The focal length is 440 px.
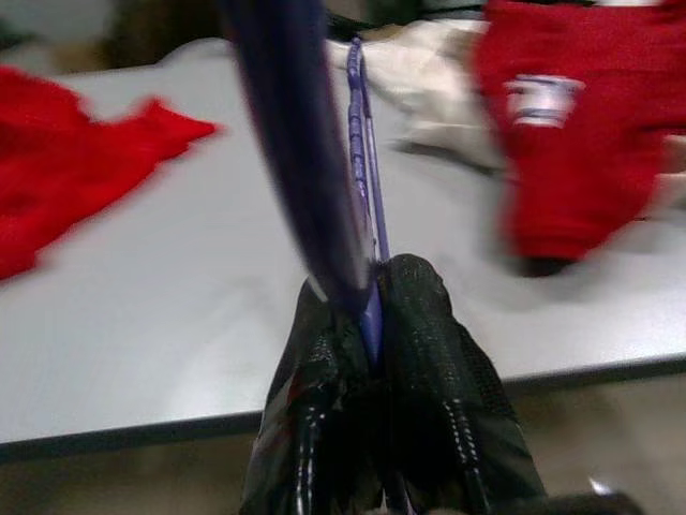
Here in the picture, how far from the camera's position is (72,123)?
400mm

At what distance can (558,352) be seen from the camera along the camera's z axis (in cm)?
20.3

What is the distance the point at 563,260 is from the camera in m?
0.250

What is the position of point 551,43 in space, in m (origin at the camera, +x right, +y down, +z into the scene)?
(0.174, -0.175, 0.360)

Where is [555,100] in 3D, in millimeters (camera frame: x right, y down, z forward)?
(142, -102, 288)

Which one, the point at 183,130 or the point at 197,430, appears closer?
the point at 197,430

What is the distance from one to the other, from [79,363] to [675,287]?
12.32 inches

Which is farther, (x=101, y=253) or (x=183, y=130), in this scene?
(x=183, y=130)

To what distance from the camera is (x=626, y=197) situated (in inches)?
8.80

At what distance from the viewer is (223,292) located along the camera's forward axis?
25.6 centimetres

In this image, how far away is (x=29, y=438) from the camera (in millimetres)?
192

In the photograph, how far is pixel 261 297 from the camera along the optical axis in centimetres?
25.0

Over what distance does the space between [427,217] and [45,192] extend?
286 mm

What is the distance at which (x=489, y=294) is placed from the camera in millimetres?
236

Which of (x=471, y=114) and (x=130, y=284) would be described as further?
(x=471, y=114)

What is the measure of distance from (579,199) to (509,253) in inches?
1.92

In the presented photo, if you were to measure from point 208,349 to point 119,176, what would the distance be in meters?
0.213

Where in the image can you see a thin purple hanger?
(360, 149)
